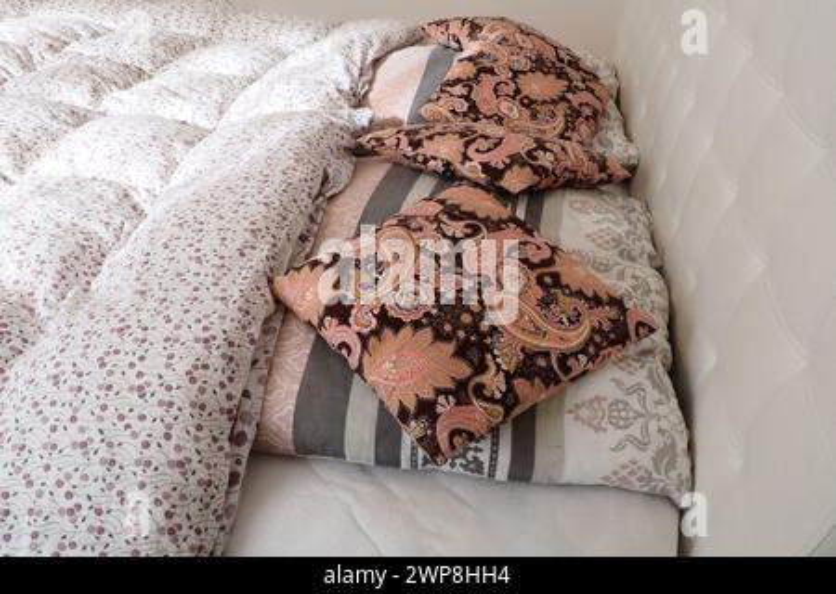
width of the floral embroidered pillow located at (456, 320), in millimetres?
376
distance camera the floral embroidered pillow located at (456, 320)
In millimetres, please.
1188
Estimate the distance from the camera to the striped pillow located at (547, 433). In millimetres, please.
1195
